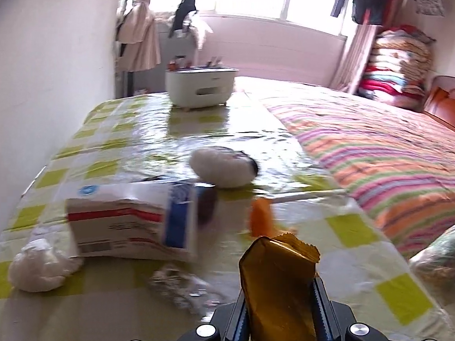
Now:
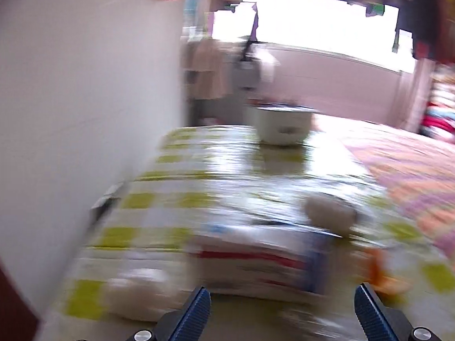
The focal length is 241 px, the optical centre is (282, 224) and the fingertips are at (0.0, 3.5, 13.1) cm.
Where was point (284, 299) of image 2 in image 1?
[161, 258]
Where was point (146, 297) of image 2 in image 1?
[36, 267]
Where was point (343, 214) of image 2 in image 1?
[232, 165]
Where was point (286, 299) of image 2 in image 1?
[163, 258]
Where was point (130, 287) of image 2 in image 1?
[22, 260]
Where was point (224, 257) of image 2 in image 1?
[92, 217]
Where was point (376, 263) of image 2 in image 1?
[268, 215]
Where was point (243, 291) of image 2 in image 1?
[119, 252]
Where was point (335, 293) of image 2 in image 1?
[218, 251]
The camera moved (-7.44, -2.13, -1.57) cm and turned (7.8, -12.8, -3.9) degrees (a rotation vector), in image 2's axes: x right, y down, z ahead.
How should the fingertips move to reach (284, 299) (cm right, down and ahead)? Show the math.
In image 1: (161, 258)
Lens distortion: too large to triangulate
Depth by eye ≈ 23.3 cm
Right of the camera ≈ 0.2 cm
Down from the camera ≈ 7.5 cm
Offset = (right, down, depth) − fingertips = (0.2, 7.5, 23.3) − (0.0, 3.5, 13.1) = (0.2, 4.0, 10.2) cm
If I closed now, would that point be between the fingertips? no
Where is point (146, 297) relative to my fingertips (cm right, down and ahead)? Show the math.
In image 1: (36, 267)
Lens distortion: too large to triangulate
Depth by eye ≈ 18.8 cm
Right of the camera ≈ -12.4 cm
Down from the camera ≈ 6.7 cm
Offset = (right, down, depth) − fingertips = (-12.4, 6.7, 18.8) − (0.0, 3.5, 13.1) = (-12.4, 3.2, 5.7) cm
If I closed now, would that point be between the fingertips? no
